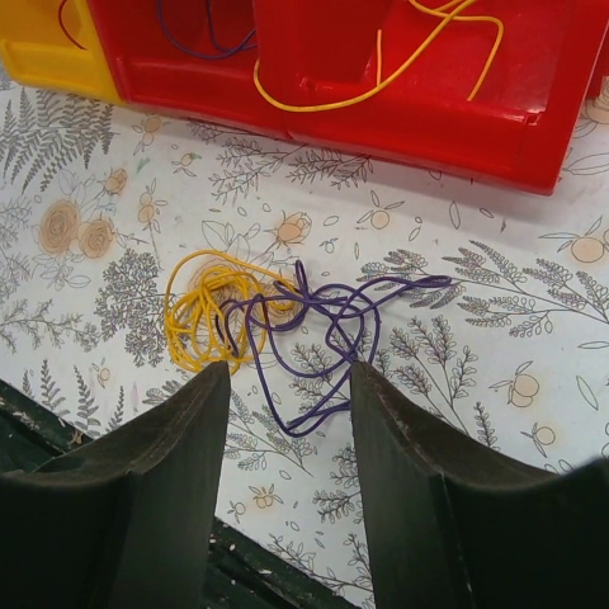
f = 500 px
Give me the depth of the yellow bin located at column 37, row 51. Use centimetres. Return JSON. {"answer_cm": 31.8}
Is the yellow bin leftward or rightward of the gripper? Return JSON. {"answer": "left"}
